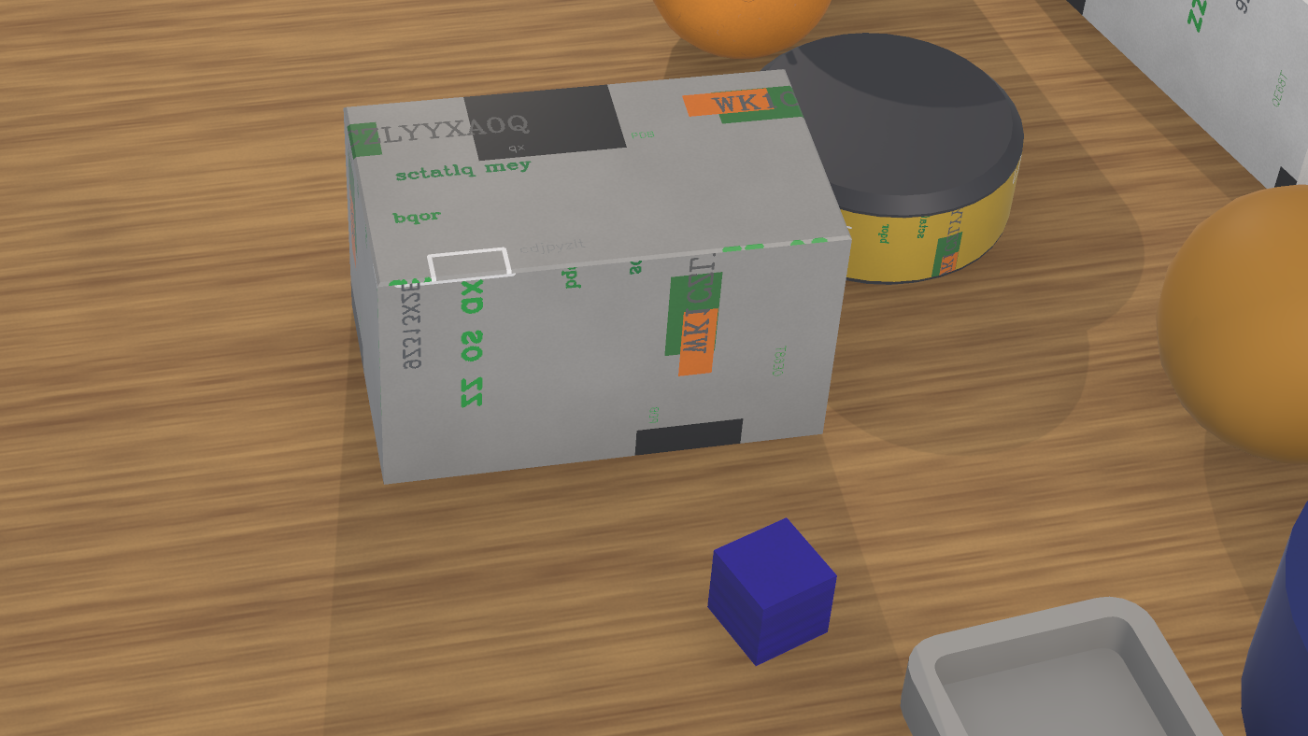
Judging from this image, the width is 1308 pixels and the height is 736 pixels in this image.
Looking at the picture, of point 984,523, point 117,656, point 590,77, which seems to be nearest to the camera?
point 117,656

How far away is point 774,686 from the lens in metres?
0.621

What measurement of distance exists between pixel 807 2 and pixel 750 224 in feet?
0.536

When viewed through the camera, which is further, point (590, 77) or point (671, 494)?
point (590, 77)

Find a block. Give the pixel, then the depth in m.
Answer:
(771, 591), 0.614 m

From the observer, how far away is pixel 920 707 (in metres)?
0.603

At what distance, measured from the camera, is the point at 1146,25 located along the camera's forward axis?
80.0cm

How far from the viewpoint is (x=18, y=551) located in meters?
0.639

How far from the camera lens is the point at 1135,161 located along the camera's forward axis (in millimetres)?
778

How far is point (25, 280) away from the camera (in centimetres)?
71.1

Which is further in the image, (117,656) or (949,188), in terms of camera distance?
(949,188)

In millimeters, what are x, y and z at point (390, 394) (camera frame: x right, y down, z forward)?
(-68, 7, 638)

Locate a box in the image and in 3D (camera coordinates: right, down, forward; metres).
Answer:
[591,273], at (-0.016, -0.024, 0.622)

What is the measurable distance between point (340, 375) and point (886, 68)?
193 mm

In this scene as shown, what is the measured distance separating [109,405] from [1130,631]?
11.11 inches

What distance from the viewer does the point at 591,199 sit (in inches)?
25.08

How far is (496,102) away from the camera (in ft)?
2.176

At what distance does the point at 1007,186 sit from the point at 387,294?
0.207 meters

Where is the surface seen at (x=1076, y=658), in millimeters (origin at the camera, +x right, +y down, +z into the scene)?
(108, 75, 629)
